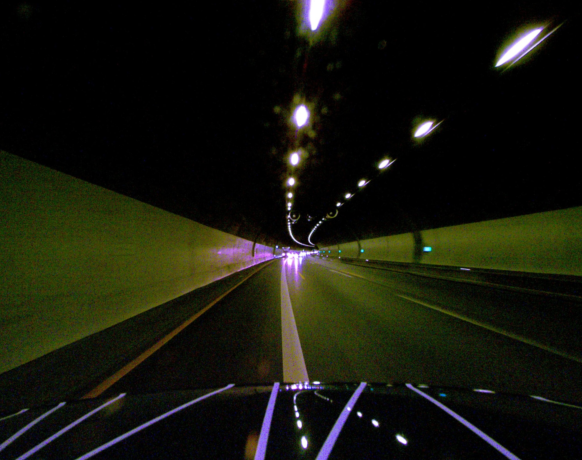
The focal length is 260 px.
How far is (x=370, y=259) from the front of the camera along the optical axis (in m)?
38.2

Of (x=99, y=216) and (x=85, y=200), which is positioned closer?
(x=85, y=200)

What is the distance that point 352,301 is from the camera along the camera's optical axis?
27.9 feet

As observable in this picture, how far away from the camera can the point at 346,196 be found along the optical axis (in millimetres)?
28978

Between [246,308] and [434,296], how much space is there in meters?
6.78

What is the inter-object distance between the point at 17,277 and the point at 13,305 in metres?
0.42

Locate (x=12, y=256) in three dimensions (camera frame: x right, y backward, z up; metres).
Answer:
(-4.14, -3.57, -0.39)

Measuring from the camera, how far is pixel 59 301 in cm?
424

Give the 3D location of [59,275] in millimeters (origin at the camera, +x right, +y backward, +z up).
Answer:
(-4166, -4330, -809)

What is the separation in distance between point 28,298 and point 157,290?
13.2 feet

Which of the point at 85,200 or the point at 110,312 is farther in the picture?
the point at 110,312

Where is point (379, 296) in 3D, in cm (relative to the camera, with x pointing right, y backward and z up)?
(327, -950, -248)

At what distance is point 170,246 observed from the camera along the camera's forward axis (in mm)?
9026

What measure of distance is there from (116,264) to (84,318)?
62.2 inches

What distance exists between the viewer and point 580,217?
11636 mm

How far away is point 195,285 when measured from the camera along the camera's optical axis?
11.1 m

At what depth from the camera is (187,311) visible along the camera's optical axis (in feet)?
22.9

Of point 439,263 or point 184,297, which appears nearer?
point 184,297

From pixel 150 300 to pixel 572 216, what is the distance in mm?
17120

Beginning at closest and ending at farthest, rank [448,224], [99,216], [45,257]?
[45,257] → [99,216] → [448,224]

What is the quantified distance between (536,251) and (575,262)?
1810mm

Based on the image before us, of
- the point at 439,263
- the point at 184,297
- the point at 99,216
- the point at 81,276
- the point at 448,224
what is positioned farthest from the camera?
the point at 439,263

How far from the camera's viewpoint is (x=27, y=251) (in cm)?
379
